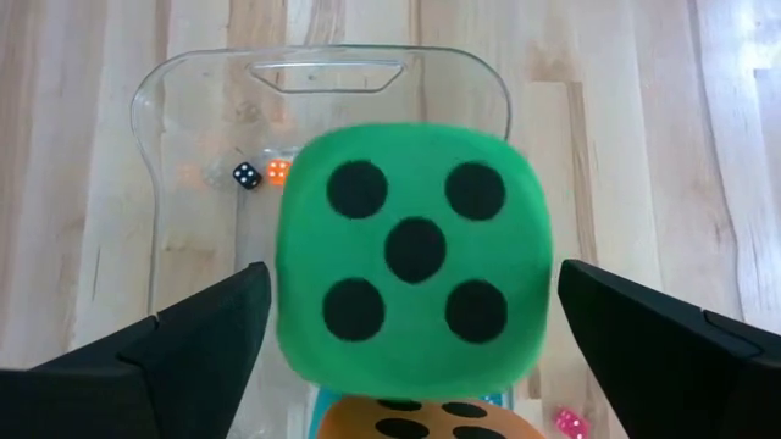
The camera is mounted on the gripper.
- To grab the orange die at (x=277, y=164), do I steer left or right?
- left
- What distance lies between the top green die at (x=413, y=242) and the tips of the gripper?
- 0.5 inches
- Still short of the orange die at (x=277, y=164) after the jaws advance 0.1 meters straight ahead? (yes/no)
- yes
